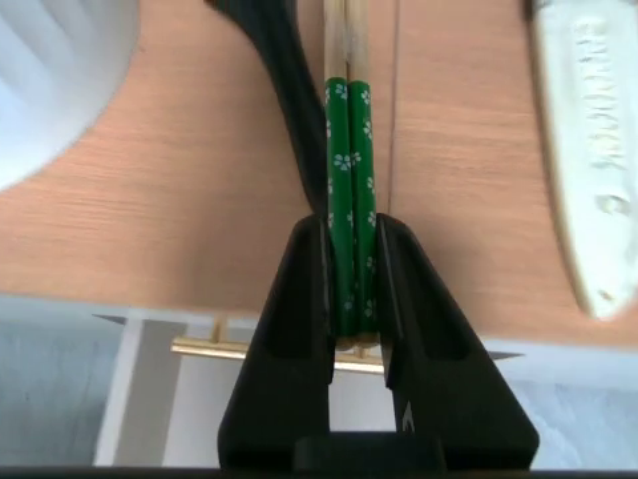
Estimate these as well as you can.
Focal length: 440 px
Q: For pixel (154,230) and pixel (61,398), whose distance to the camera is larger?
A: pixel (61,398)
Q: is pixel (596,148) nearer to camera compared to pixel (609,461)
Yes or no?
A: yes
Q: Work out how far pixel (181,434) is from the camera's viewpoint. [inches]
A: 20.4
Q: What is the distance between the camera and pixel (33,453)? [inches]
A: 34.2
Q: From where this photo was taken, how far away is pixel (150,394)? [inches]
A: 17.0
